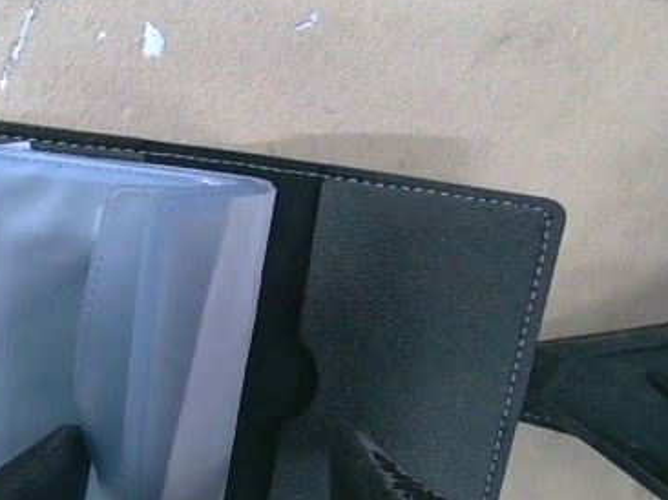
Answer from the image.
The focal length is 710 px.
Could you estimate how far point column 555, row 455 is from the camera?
23.2 cm
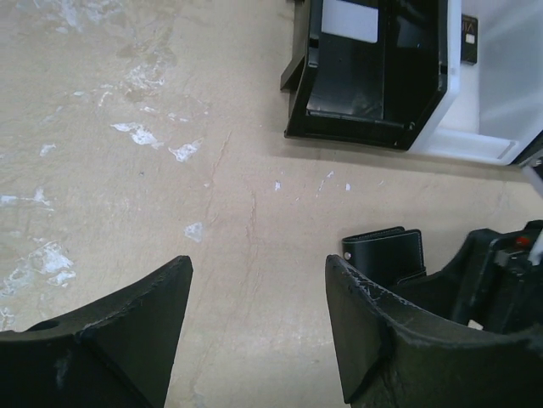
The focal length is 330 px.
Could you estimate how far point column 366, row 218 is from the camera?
32.8 cm
